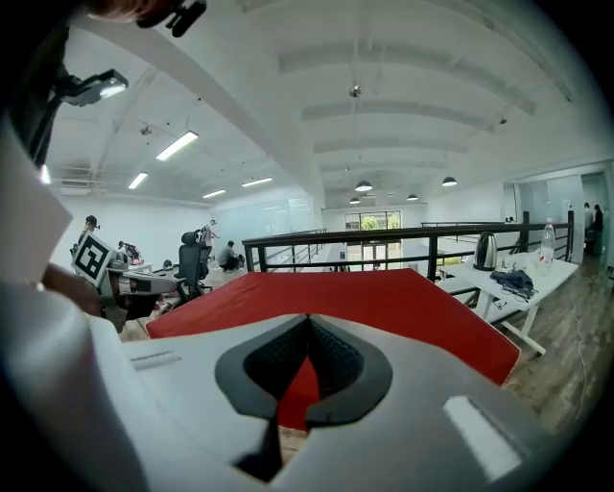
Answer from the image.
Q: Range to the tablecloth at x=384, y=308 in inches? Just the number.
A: 19.4
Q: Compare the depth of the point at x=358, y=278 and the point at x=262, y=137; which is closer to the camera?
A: point at x=358, y=278
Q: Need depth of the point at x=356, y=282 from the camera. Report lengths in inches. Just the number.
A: 30.6
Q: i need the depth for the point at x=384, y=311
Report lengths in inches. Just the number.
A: 18.6
